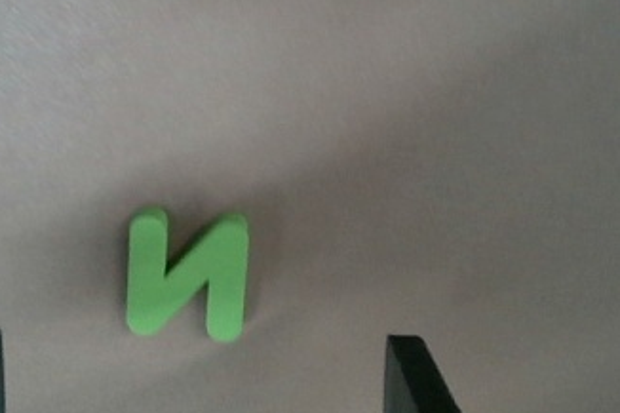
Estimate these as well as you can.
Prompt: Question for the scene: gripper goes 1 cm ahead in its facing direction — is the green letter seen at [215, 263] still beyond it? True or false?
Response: True

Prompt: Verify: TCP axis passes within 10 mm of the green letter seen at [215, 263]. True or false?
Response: False

